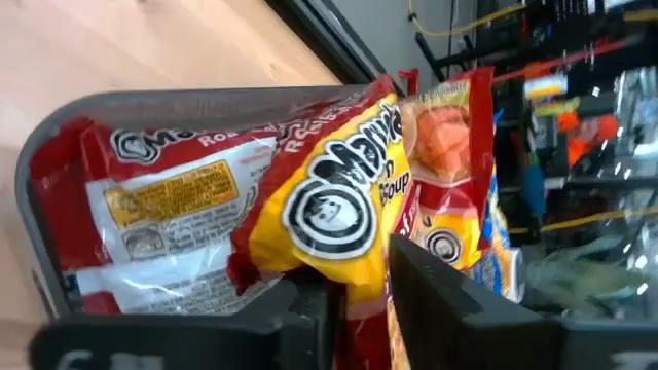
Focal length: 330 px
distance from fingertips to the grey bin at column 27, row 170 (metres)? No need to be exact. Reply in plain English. Straight-line range from the fingertips to the grey bin at column 27, row 170: 0.10 m.
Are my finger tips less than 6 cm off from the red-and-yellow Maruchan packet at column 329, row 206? Yes
